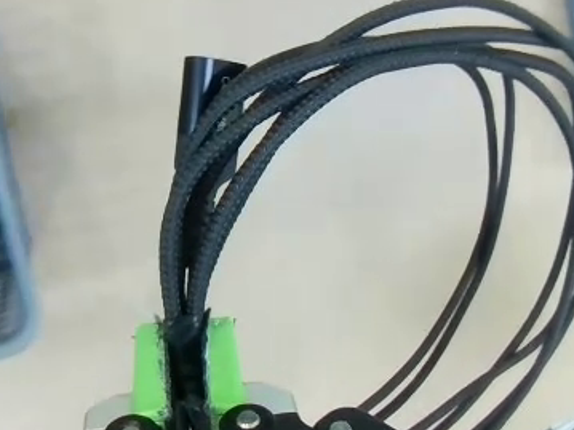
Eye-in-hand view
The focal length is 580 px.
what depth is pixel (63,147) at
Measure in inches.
14.0

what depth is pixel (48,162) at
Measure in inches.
14.0

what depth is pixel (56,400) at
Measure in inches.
15.0

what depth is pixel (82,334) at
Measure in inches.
15.0

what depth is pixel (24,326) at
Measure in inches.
9.7

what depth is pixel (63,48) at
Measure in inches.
13.6

